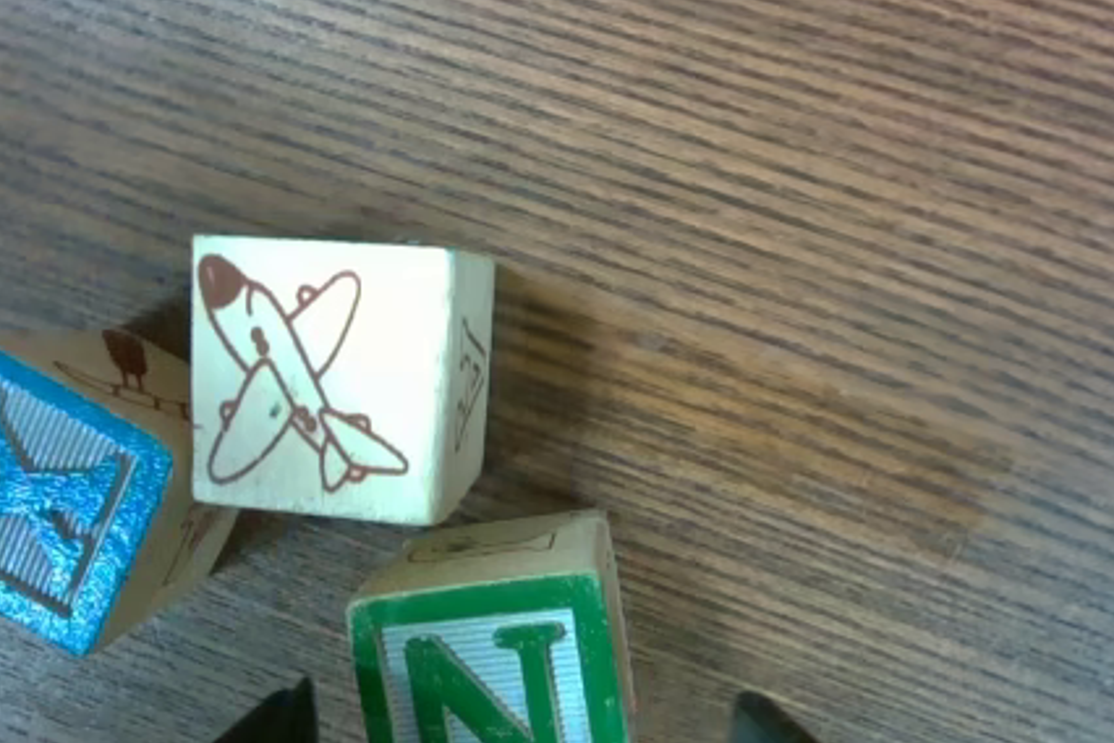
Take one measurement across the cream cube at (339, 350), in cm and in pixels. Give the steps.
Physical size ≈ 2.9 cm
Opposite edges: (330, 514), (345, 245)
Size in the image = √((345 − 330)² + (514 − 245)²) = 269 px
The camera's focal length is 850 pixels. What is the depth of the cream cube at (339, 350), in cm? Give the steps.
Depth = focal length × physical size / size in the image = 850 × 2.9 / 269 = 9.2 cm
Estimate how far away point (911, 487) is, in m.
0.115
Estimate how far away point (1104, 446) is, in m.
0.112
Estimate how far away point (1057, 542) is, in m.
0.114
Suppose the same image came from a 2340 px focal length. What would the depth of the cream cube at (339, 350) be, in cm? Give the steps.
Depth = focal length × physical size / size in the image = 2340 × 2.9 / 269 = 25.2 cm
